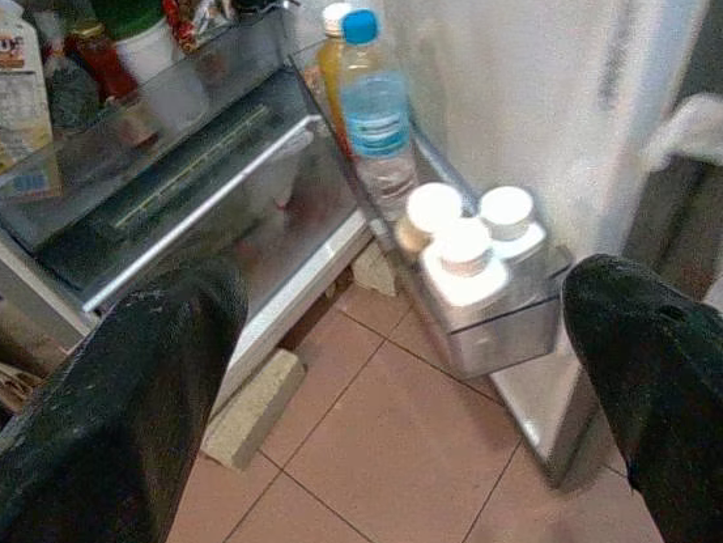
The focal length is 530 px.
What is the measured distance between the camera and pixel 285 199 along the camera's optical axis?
79.3 cm

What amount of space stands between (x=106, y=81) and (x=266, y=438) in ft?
1.885

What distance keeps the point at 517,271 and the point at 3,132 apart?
21.30 inches

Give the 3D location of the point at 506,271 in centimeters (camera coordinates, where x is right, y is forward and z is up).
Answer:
(10.2, 37.0, 0.0)

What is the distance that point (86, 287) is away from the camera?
61.6 cm

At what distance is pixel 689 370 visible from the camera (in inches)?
2.55

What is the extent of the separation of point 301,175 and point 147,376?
744 mm

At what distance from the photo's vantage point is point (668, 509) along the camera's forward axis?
0.229 feet

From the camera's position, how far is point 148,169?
0.711m

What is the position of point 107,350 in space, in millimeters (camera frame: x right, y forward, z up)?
(-31, 65, -10)

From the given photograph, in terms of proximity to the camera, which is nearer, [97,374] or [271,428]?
[97,374]

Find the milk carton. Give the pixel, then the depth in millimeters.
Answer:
[1, 83], 533 millimeters

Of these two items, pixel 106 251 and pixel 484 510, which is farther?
pixel 484 510

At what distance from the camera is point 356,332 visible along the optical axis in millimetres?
950

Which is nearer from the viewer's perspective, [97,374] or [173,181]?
[97,374]

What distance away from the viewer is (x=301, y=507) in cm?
80.5

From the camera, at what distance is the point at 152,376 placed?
0.208ft

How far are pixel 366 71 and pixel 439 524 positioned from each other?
2.087 feet
